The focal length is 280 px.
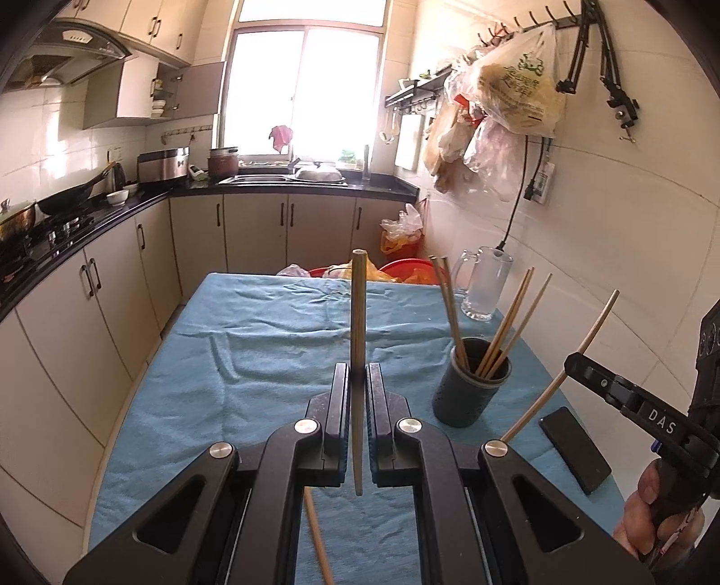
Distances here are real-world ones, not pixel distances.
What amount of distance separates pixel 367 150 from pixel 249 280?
1540mm

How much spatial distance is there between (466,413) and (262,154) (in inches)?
81.34

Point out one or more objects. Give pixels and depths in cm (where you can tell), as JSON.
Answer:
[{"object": "blue tablecloth", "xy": [270, 360], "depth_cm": 39.6}, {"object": "loose chopstick", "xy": [318, 538]}, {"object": "glass mug", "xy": [484, 287]}, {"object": "black phone", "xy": [576, 443]}, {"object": "dark holder cup", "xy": [470, 392], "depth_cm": 29.5}]

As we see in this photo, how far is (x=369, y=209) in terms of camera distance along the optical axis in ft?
4.82

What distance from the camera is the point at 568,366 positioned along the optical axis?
155mm

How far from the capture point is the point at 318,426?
0.257 feet

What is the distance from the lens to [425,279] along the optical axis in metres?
1.03

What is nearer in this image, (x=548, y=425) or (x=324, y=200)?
(x=548, y=425)

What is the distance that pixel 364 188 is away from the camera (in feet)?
4.71

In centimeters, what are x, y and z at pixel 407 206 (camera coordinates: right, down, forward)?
(23.5, -44.3, 125.3)

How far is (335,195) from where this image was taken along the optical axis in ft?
4.62

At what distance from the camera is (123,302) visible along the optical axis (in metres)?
0.90

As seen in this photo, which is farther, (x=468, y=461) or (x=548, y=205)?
(x=548, y=205)

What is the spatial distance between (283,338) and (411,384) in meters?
0.22

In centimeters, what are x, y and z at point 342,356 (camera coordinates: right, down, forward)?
(-2.5, 8.9, 43.1)

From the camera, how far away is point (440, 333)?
509mm

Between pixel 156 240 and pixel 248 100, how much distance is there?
1.23 meters

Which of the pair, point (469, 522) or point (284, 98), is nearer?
point (469, 522)
